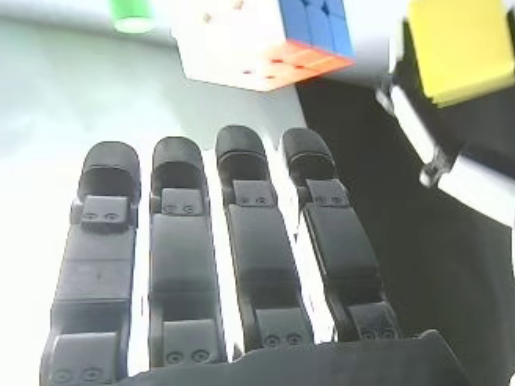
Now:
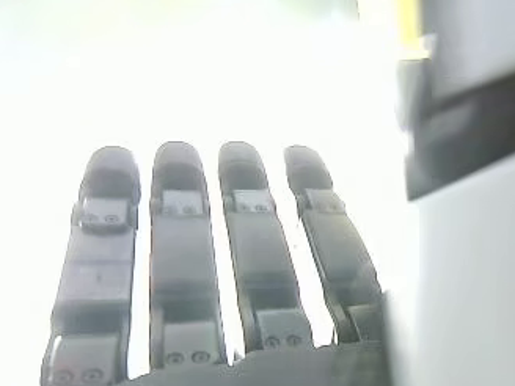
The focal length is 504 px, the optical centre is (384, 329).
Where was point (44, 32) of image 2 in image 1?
out of view
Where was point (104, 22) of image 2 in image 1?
[26, 127]
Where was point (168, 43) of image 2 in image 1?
[76, 142]
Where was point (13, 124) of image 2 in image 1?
out of view
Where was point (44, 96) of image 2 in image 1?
out of view
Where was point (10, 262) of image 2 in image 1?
out of view
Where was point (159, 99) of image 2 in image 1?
[66, 182]
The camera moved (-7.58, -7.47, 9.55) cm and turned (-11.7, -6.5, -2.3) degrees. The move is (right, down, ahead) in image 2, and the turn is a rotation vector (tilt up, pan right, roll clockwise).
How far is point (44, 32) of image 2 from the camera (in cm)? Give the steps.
In image 1: out of view, so can't triangulate
Depth by eye: about 29.6 cm
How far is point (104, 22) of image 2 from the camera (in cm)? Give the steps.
In image 1: (26, 127)
Lens distortion: too large to triangulate
Depth by eye: about 31.7 cm
